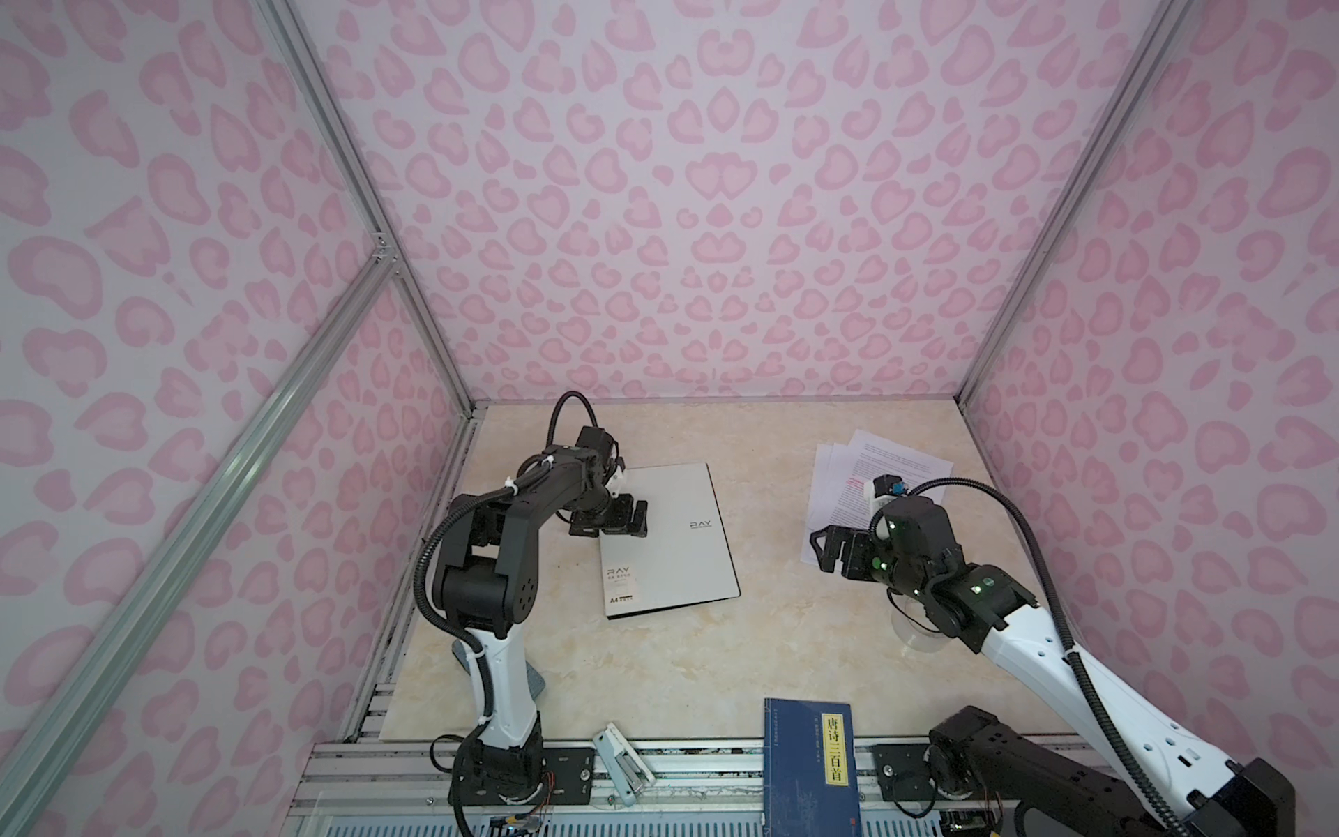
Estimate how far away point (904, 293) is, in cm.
105.8
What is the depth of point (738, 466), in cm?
111.0
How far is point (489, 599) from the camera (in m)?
0.530
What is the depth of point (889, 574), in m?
0.667
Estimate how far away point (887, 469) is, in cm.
111.5
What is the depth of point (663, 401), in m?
1.234
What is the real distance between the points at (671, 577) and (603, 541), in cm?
14.7
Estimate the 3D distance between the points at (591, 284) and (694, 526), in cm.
51.8
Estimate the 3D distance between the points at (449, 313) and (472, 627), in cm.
73.7
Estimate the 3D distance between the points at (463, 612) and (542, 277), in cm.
69.3
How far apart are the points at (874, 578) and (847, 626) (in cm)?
23.6
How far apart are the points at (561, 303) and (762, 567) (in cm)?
65.8
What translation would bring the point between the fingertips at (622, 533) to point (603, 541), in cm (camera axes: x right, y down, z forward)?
-3.5, 1.5, -0.3
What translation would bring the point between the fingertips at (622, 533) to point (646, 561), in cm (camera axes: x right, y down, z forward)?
4.8, 4.7, -2.5
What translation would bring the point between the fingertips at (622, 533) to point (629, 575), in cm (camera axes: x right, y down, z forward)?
1.9, 6.7, -5.5
